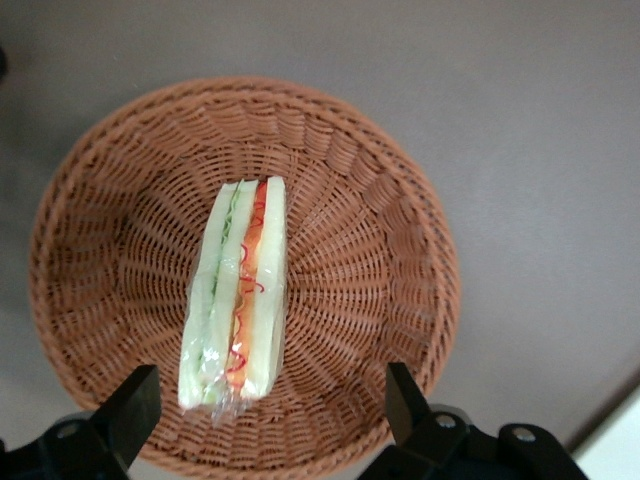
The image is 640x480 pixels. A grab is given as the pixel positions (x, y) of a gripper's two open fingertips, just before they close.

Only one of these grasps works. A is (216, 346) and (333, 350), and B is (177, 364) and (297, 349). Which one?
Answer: B

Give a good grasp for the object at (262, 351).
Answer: [[171, 334], [292, 332]]

